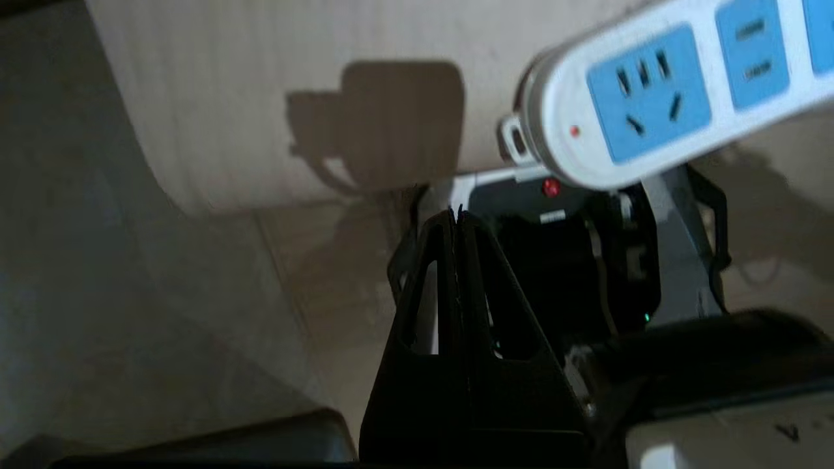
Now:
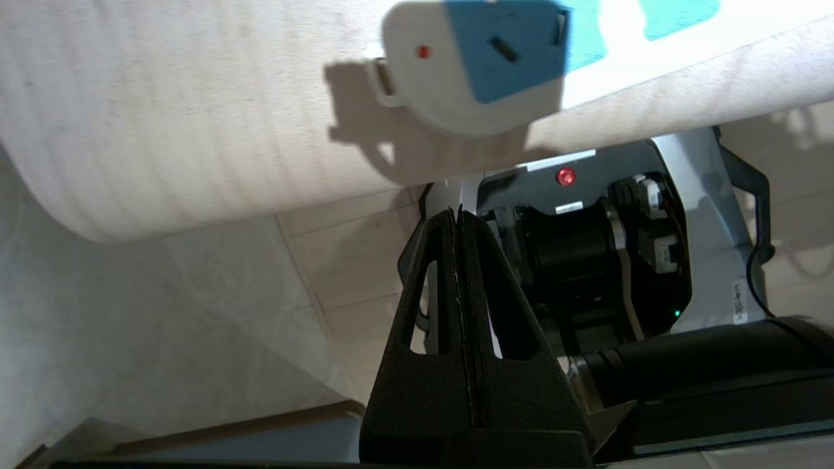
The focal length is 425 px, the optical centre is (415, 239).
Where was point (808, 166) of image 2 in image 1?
[755, 186]
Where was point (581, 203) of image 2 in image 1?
[564, 213]
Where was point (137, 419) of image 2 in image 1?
[94, 434]
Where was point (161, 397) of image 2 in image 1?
[123, 409]
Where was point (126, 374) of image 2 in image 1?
[85, 385]
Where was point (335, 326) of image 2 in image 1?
[315, 332]
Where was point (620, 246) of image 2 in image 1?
[597, 254]
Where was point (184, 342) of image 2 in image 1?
[153, 350]
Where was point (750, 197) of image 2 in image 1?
[708, 211]
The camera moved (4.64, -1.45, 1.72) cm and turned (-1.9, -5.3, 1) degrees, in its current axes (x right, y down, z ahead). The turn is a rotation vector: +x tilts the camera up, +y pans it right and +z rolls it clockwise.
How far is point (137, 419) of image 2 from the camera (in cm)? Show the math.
Match in image 1: (94, 434)
Lens distortion: small
With the camera's turn undone = (94, 434) rotated by (1.9, 5.3, -1) degrees = (159, 411)
Disparity in x = 159 - 137 = 22 px
Pixels from centre = 159 - 415 = -256 px
Depth = (focal length * move right - pixels from centre * move ahead) / disparity = (425 * 4.64 - (-256) * 1.72) / 22 = (1972 - (-440.32)) / 22 = 2412.32 / 22 = 109.7 cm
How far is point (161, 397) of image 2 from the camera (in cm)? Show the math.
Match in image 1: (123, 409)
Lens distortion: small
With the camera's turn undone = (123, 409) rotated by (1.9, 5.3, -1) degrees = (183, 388)
Disparity in x = 183 - 161 = 22 px
Pixels from centre = 183 - 415 = -232 px
Depth = (focal length * move right - pixels from centre * move ahead) / disparity = (425 * 4.64 - (-232) * 1.72) / 22 = (1972 - (-399.04)) / 22 = 2371.04 / 22 = 107.8 cm
